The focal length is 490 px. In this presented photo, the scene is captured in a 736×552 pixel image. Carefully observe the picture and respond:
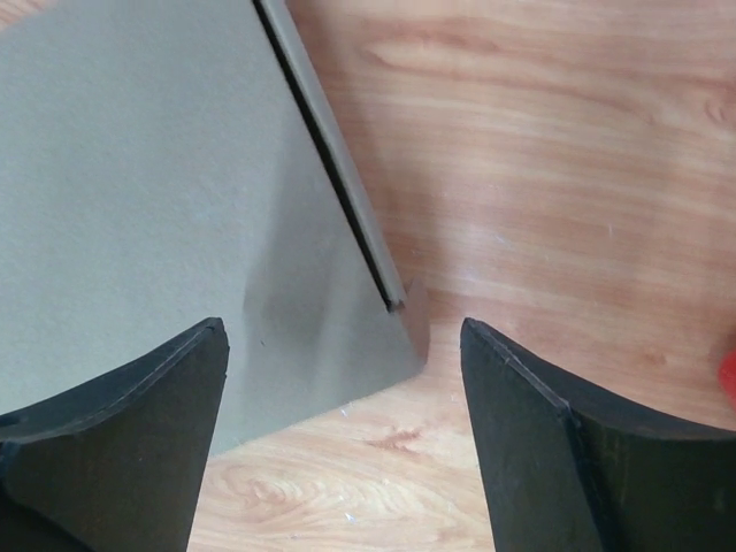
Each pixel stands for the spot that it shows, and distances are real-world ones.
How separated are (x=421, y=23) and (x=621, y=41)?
0.072 m

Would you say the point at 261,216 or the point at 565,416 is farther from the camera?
the point at 261,216

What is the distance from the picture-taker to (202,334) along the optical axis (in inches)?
5.00

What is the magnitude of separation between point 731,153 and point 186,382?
20.5 cm

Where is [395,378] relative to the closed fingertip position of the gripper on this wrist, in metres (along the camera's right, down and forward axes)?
(0.023, 0.019, 0.026)

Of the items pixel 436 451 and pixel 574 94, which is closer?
pixel 574 94

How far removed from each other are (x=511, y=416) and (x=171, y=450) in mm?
72

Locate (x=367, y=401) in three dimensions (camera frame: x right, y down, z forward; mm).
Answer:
(0, 54, 211)

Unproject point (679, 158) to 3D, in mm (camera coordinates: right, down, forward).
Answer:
(116, -44, 188)

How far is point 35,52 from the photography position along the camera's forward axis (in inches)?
5.86

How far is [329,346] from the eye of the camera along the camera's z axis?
17.1 cm

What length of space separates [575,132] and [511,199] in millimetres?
33

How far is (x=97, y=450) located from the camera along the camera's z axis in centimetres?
7.2

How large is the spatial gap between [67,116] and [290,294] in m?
0.092

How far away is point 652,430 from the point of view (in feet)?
0.225

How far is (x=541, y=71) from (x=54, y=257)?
0.184m

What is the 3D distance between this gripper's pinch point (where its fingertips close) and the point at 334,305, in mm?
20

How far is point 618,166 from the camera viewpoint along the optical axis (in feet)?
0.620

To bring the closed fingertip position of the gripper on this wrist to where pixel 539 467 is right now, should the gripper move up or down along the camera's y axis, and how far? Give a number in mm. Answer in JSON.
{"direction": "down", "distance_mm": 17}

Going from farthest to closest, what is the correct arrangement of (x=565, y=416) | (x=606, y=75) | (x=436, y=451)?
(x=436, y=451), (x=606, y=75), (x=565, y=416)

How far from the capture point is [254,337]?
170mm

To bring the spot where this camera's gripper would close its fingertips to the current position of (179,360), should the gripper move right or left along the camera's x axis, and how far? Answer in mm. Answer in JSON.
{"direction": "left", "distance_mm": 28}

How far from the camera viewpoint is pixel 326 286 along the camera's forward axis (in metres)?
0.165

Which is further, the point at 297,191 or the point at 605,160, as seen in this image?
the point at 605,160

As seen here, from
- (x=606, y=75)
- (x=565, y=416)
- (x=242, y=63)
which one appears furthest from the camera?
(x=606, y=75)

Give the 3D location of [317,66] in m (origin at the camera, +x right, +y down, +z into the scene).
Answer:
(-0.018, -0.077, 0.179)

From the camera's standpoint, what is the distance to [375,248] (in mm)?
163
